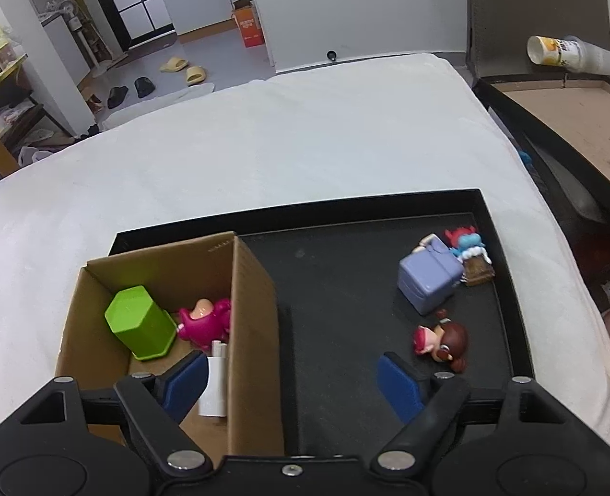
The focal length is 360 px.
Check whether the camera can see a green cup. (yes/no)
yes
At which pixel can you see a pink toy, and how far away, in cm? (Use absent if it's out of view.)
(208, 322), 28.1 centimetres
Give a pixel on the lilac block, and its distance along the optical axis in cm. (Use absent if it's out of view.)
(428, 276), 26.6 centimetres
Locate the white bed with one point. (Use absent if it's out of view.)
(282, 137)
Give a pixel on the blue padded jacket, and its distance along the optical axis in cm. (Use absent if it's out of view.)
absent
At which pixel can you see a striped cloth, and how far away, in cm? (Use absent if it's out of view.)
absent
